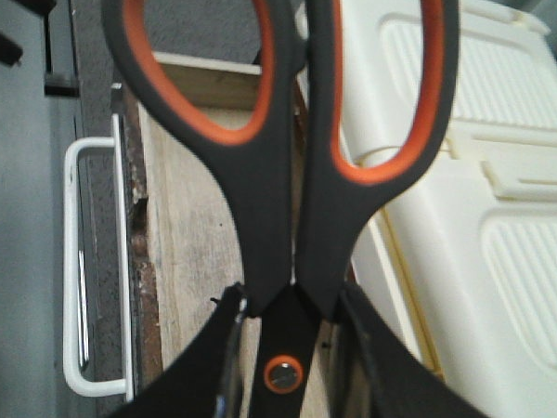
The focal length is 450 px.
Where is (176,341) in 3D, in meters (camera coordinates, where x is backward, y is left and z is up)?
(-0.302, 0.066, -0.086)

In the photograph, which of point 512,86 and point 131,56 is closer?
point 131,56

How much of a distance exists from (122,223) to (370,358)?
0.22 metres

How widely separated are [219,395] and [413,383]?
0.106ft

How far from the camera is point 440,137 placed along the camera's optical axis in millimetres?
95

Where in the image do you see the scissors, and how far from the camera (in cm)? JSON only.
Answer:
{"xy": [289, 196], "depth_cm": 9.5}

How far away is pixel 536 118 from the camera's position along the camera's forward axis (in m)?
0.31

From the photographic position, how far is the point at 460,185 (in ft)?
0.80

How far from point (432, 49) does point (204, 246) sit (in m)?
0.27

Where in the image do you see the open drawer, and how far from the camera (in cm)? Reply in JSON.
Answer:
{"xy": [187, 241], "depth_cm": 33.2}

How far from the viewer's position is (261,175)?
0.09 m

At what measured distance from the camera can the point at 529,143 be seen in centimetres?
29.5

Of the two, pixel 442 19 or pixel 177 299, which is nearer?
pixel 442 19

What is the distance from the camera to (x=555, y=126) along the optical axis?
12.50 inches

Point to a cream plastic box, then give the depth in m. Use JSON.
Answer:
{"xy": [490, 167], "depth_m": 0.262}

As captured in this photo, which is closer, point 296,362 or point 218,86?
point 296,362

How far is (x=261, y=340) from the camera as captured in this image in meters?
0.11

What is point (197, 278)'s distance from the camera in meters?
0.33

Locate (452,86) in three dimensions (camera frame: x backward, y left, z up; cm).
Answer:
(-9.2, -3.5, 2.5)

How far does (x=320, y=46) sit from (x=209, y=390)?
64 millimetres
